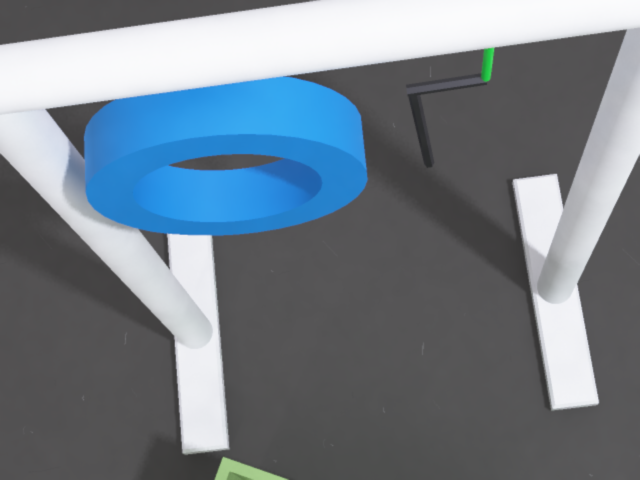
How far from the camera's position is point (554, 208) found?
2.541ft

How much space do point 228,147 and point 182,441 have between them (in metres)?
0.379

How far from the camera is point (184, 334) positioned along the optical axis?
2.378ft

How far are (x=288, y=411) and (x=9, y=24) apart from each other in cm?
37.0

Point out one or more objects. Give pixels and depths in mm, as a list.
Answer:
- hex key [418,107]: 454 mm

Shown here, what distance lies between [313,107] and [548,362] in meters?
0.379

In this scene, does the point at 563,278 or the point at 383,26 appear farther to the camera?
the point at 563,278

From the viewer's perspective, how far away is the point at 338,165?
441mm

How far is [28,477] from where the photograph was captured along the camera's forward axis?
76.3 centimetres

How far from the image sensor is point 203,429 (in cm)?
75.0

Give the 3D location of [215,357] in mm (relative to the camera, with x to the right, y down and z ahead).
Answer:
(-70, 79, 764)

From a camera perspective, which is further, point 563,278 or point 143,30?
point 563,278

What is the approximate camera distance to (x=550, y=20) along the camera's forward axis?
37.9 centimetres

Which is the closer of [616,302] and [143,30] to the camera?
[143,30]

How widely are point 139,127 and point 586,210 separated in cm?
26.0

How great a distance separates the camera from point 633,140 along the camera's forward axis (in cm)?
48.5

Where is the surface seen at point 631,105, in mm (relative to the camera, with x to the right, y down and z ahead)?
(124, -54, 453)

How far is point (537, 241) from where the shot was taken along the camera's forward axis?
2.521 ft
